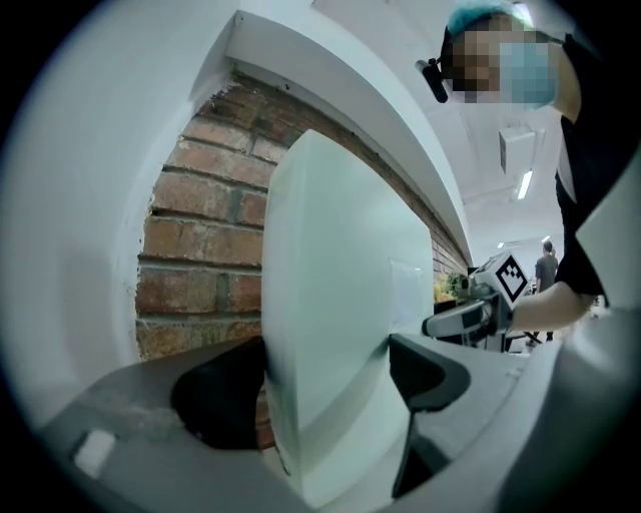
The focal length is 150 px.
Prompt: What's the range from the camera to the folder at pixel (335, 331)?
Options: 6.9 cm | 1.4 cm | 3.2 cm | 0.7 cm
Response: 6.9 cm

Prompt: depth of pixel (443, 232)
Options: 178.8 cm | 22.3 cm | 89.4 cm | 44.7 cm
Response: 89.4 cm

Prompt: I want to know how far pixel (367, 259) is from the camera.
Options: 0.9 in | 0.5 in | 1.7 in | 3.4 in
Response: 3.4 in

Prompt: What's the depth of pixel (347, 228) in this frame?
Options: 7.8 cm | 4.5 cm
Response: 7.8 cm

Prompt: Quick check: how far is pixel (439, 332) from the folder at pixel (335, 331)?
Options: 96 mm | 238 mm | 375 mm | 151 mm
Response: 151 mm

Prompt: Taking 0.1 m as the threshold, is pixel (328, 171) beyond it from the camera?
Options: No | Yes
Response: No

